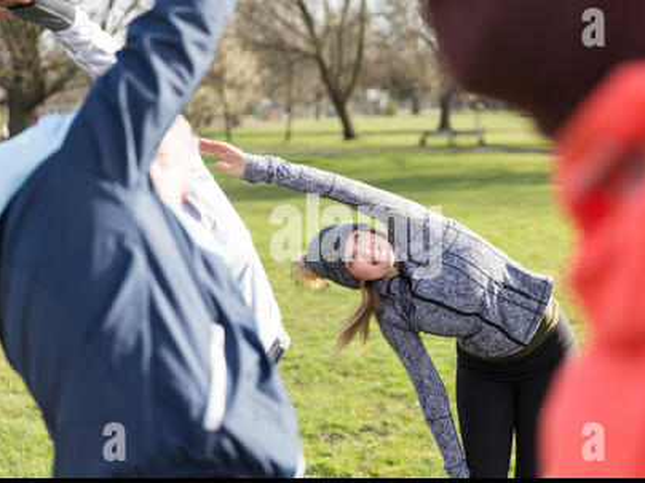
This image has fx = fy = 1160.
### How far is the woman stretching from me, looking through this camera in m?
roughly 3.18 metres

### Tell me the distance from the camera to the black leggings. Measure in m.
roughly 3.34 metres

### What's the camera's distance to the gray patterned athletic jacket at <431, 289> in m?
roughly 3.18 metres

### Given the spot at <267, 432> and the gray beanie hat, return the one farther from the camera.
the gray beanie hat

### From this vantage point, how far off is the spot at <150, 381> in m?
roughly 2.08 metres

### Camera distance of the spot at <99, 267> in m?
roughly 2.06 metres

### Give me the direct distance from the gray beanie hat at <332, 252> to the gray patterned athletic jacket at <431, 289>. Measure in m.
roughly 0.31 metres

